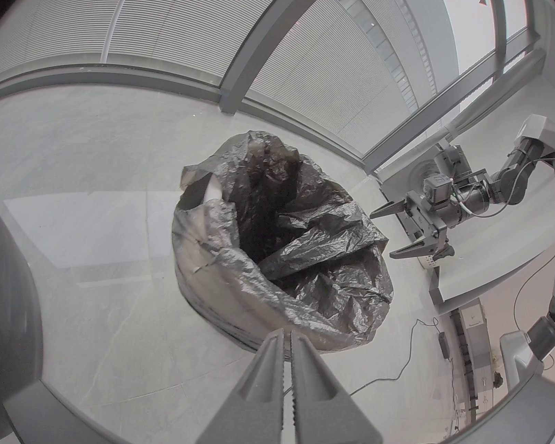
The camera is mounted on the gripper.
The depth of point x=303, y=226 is 0.26 m.
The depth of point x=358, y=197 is 1.11 m.
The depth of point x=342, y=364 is 0.37 m.
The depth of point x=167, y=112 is 0.51 m.
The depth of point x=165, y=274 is 0.28 m.
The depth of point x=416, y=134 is 1.26 m.
